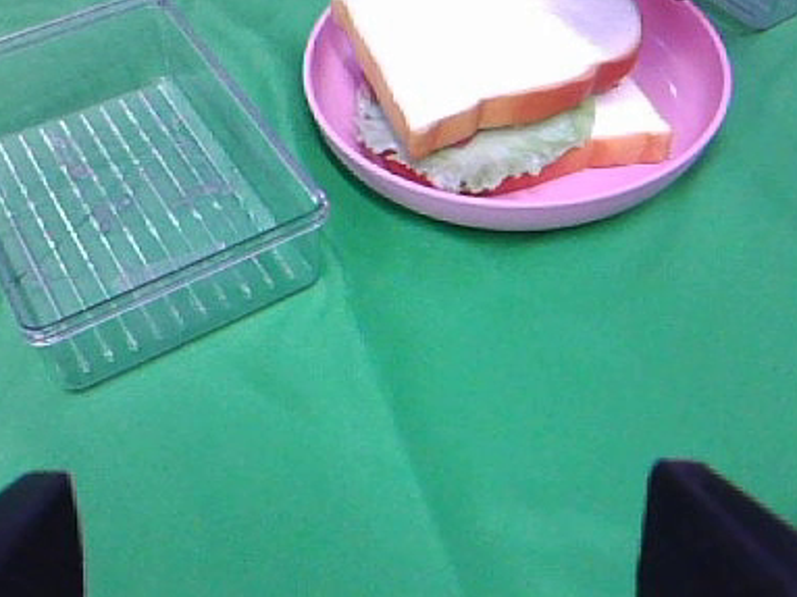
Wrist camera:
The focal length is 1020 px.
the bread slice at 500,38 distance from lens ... 494 mm
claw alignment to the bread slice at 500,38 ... Right by 75 mm, then up by 1 mm
